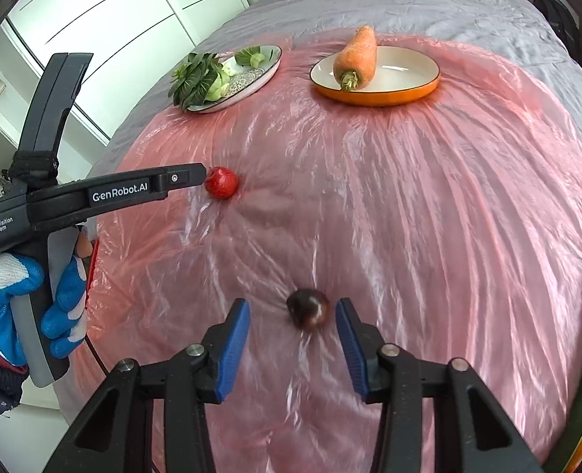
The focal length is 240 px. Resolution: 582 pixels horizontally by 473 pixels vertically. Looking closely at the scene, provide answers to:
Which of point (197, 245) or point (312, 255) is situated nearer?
point (312, 255)

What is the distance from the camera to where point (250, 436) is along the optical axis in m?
0.127

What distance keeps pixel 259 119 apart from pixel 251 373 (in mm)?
260

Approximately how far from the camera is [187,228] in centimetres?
22.7

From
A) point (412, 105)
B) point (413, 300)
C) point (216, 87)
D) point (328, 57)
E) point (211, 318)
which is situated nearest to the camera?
point (413, 300)

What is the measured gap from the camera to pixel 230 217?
0.703 ft

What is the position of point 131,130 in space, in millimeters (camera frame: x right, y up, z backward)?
(-358, 240, -419)

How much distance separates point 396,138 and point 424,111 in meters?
0.059

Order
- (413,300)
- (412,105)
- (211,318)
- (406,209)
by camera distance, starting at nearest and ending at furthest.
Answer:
1. (413,300)
2. (406,209)
3. (211,318)
4. (412,105)

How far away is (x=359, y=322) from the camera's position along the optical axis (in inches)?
3.70

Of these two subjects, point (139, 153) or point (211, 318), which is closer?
point (211, 318)

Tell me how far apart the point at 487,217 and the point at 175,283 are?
10.51 inches

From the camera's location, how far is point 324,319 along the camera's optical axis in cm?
14.4

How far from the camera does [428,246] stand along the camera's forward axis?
5.51 inches

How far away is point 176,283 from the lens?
0.675 feet

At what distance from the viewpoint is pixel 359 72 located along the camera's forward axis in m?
0.214

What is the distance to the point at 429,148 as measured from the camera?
0.171 meters

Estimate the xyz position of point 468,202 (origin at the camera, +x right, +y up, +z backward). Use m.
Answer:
(0.129, 0.025, -0.140)

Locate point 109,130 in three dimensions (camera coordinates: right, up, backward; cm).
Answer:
(-74.9, 44.1, -72.2)

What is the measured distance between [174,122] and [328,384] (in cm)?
40.7

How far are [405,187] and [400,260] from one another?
0.057 m

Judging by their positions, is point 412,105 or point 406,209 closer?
point 406,209

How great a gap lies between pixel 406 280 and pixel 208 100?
378mm
